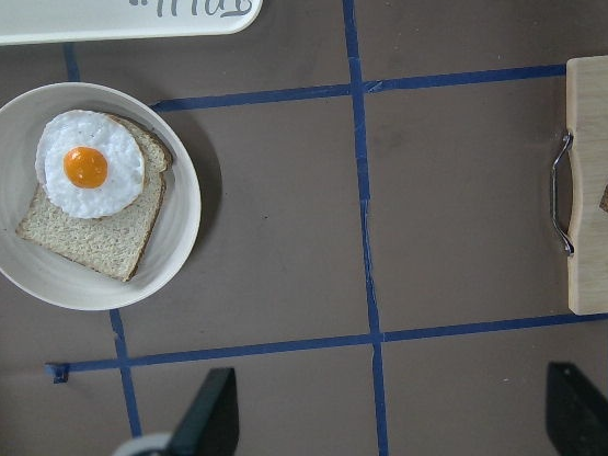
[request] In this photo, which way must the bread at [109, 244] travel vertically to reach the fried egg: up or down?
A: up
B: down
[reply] A
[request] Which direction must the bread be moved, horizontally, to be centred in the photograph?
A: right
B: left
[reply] A
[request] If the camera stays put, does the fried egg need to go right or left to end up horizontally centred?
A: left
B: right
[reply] B
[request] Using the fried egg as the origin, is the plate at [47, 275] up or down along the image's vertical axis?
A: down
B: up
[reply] A
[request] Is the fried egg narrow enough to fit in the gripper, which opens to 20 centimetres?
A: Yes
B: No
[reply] A
